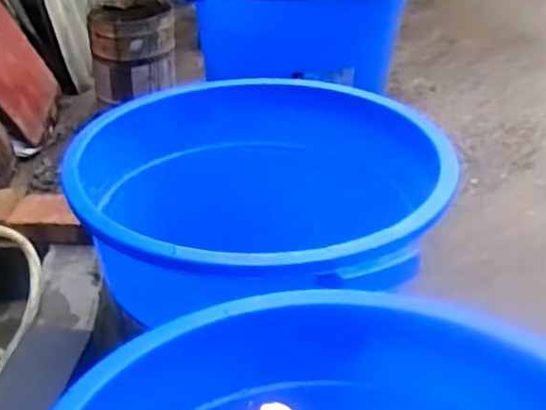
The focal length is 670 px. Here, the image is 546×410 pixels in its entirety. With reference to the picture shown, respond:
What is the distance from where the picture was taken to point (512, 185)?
6.131 feet

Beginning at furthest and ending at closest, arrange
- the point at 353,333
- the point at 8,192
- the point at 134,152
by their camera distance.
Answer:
the point at 8,192 → the point at 134,152 → the point at 353,333

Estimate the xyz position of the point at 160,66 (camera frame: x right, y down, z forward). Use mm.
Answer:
(-353, -417, 2104)

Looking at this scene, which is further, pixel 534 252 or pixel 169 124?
pixel 534 252

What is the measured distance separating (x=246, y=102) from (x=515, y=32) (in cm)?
195.2

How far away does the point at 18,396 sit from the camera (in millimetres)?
983

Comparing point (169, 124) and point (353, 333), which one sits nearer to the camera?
point (353, 333)

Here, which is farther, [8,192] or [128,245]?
[8,192]

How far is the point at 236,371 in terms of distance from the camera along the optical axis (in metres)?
0.666

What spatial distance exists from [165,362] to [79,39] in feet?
6.625

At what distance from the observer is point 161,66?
2104 mm

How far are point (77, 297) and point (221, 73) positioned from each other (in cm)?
67.4

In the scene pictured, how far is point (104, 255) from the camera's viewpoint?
86.1 cm

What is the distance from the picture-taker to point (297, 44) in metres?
1.536

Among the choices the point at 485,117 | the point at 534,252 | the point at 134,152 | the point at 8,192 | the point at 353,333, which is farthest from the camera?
the point at 485,117

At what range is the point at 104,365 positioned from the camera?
563 millimetres

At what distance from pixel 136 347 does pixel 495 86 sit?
1.962 meters

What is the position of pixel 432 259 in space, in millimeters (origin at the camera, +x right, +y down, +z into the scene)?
(342, 127, 1543)

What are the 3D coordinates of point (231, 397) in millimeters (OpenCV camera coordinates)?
(-43, 196, 670)

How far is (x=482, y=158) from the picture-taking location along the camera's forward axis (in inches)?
78.80

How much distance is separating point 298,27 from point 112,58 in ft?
2.454

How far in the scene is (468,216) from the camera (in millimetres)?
1721

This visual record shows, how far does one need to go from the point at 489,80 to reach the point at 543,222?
2.443 ft
